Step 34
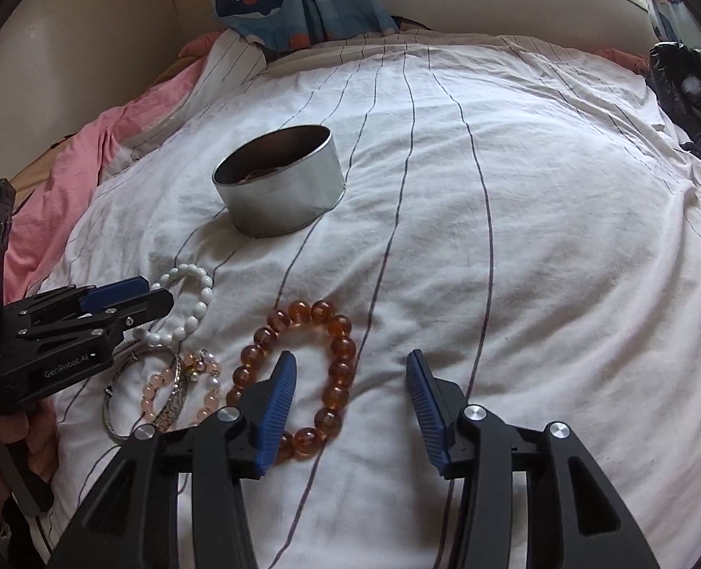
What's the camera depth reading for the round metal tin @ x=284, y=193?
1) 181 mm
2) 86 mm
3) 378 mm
1
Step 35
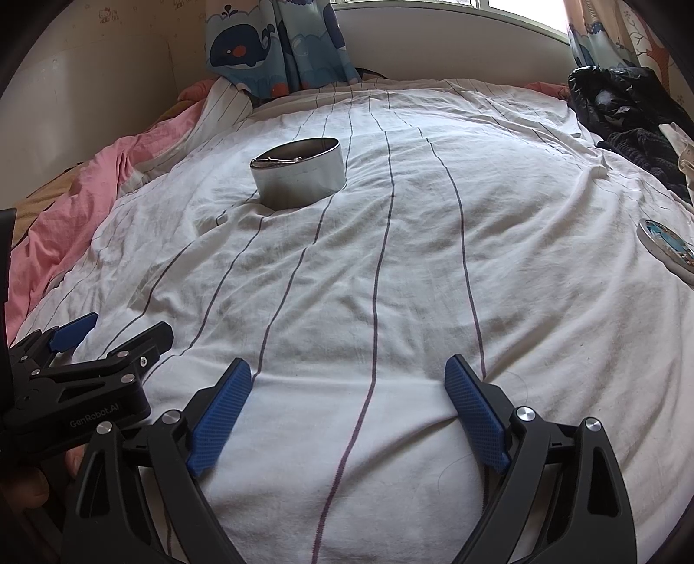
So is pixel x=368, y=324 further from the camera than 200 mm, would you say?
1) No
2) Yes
1
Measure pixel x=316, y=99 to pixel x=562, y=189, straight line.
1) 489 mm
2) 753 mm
2
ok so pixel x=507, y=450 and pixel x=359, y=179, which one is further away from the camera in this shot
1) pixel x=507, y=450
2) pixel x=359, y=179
2
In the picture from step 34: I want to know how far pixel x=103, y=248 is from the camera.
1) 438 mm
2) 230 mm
2
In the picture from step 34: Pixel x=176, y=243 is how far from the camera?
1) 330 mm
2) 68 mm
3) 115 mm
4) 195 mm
4
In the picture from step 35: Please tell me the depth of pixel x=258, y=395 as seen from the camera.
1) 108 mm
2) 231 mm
1
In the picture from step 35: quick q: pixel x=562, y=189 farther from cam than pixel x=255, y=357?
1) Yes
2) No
1
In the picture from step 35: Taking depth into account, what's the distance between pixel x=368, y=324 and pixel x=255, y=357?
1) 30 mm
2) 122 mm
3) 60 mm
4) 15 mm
3
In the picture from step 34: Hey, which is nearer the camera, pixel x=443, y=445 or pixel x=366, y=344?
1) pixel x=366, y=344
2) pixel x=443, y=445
2
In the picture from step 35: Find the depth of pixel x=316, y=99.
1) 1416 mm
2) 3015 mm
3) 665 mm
3
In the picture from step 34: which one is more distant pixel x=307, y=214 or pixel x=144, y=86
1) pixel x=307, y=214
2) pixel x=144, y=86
2
